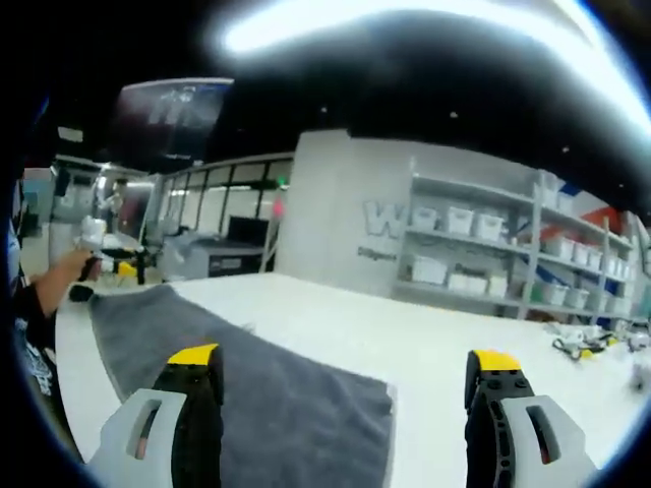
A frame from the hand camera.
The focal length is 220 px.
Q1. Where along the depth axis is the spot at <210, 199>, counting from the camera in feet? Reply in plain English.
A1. Maybe 14.2 feet.

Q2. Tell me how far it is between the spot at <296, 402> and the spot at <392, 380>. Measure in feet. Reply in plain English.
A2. Looks like 0.6 feet.

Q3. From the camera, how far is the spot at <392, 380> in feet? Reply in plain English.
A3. I'd say 1.2 feet.

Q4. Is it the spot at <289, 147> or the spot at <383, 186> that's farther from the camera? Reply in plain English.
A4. The spot at <289, 147> lies farther out.

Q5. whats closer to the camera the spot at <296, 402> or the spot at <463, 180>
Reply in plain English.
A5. the spot at <296, 402>

